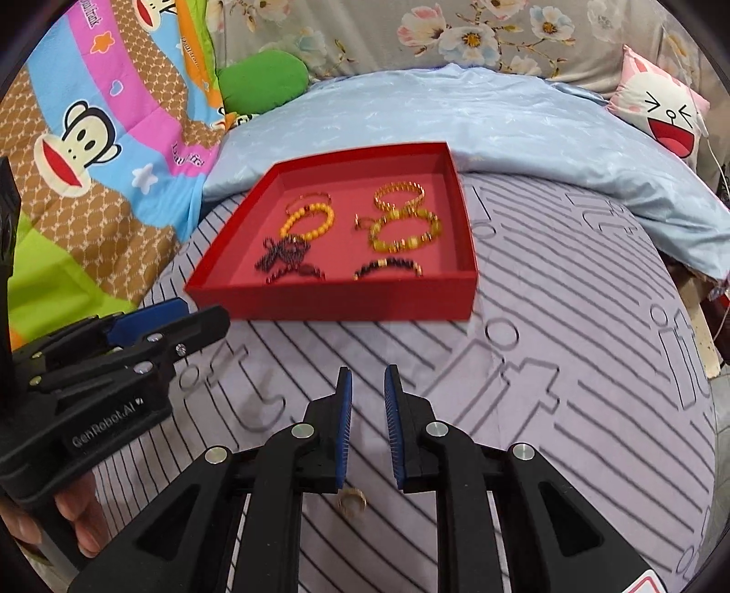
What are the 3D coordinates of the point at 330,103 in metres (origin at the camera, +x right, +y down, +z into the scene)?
(-0.095, -0.540, 0.604)

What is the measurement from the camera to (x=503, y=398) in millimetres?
161

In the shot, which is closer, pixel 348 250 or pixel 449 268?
pixel 449 268

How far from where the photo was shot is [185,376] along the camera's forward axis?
21.9 centimetres

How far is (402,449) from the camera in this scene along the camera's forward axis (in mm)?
74

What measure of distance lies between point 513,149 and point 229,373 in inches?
16.76

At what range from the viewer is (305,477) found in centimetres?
6.4

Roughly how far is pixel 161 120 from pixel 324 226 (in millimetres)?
529

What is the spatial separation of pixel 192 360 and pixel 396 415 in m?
0.222

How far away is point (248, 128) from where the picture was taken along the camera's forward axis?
61.6 centimetres

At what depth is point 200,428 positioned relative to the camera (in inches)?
7.29

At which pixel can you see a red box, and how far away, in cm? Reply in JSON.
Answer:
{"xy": [338, 301], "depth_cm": 19.9}

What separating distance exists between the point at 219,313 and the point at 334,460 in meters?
0.098

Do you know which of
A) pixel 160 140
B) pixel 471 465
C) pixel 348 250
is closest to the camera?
pixel 471 465

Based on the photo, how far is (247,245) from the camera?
0.311m

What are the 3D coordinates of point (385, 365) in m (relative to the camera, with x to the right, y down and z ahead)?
(0.013, 0.040, 0.193)

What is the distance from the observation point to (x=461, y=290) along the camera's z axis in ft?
0.563

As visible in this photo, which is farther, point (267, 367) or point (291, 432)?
point (267, 367)

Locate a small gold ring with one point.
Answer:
[352,501]
